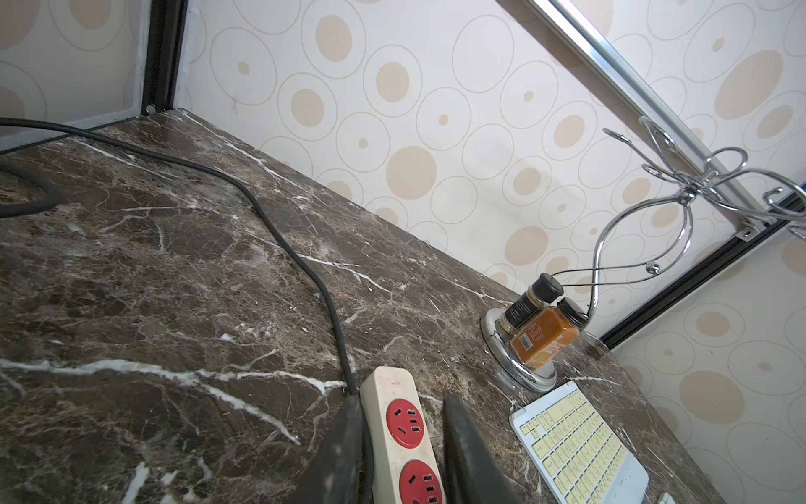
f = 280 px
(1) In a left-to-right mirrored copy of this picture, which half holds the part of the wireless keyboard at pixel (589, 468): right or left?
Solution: Left.
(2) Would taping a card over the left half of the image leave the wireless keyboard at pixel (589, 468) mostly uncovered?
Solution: Yes.
